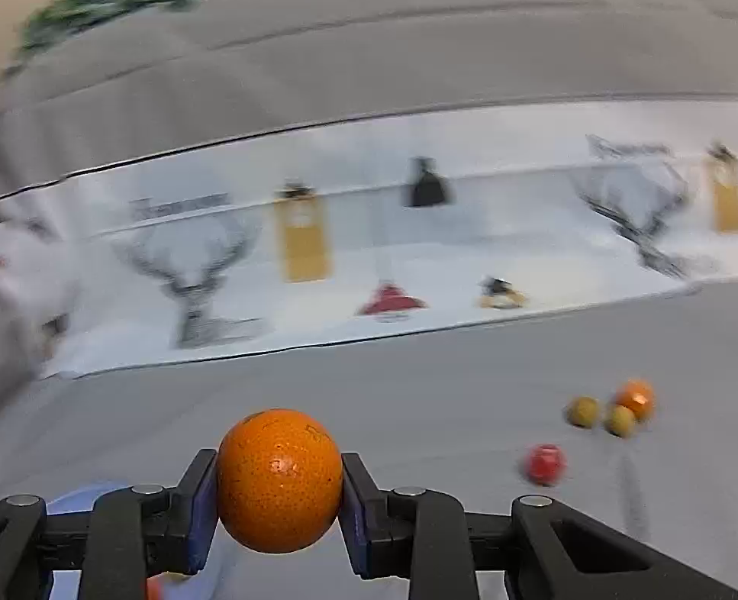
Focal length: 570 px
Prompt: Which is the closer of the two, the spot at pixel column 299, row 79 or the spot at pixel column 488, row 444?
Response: Going with the spot at pixel column 488, row 444.

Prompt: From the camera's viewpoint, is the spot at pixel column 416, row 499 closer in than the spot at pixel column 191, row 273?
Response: Yes.

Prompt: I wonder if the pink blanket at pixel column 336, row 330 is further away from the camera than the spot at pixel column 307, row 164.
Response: I don't see a pink blanket.

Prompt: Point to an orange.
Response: column 279, row 481

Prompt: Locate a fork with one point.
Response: There isn't a fork in this view.

